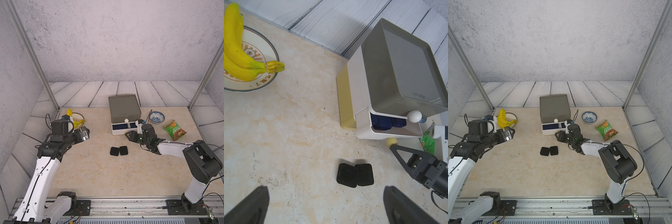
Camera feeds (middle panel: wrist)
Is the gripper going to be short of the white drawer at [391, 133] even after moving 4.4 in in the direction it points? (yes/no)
yes

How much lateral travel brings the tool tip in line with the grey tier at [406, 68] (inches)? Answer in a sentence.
The side-to-side move that centers the gripper on the grey tier at [406, 68] is 7.5 in right.

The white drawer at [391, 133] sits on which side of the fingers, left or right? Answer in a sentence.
Horizontally, the white drawer at [391, 133] is offset from the gripper to the right.

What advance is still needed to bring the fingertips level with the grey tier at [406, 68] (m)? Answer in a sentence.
The axial distance from the jaws to the grey tier at [406, 68] is 0.237 m.

